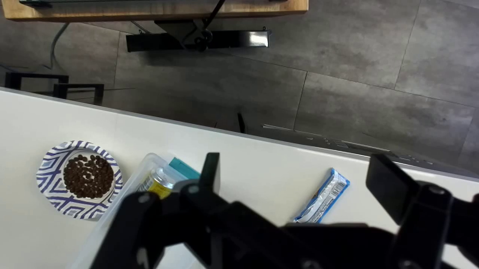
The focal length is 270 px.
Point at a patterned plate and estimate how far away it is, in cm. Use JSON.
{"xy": [79, 207], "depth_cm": 52.4}
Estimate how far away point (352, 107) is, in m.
1.42
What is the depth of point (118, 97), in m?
1.38
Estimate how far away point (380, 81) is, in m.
1.40
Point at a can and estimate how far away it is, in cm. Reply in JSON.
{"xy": [158, 183], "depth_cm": 48.3}
